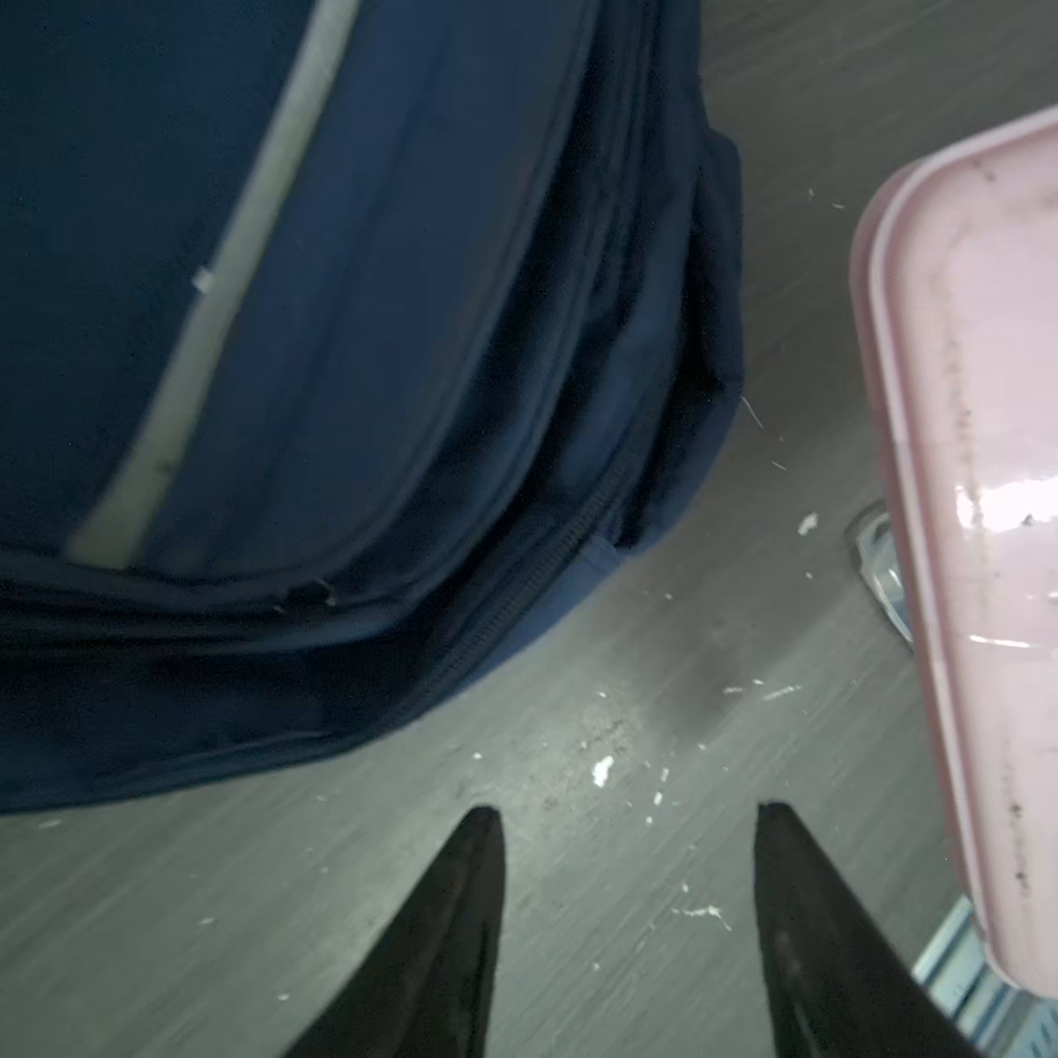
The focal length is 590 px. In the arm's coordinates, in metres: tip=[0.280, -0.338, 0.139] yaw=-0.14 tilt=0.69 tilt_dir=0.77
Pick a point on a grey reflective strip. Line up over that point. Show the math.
Grey reflective strip: pixel (106, 541)
Spot straight below the gripper: (455, 689)
Error right in the picture ≈ -0.080 m
Error up in the picture ≈ 0.047 m
Picture right, in the arm's axes = (cos(yaw), sin(yaw)) = (cos(-0.14), sin(-0.14)) = (0.990, -0.140)
Picture up, in the arm's axes = (-sin(yaw), cos(yaw)) = (0.140, 0.990)
Move = error right × picture right + error up × picture up = -0.080 × (0.990, -0.140) + 0.047 × (0.140, 0.990) = (-0.073, 0.058) m
Target = tip + move = (0.280, -0.338) + (-0.073, 0.058) = (0.207, -0.280) m
Length of the move = √((-0.073)² + 0.058²) = 0.093 m
Lined up before moving (within 0.02 m)? 0.093 ≥ 0.02, so no
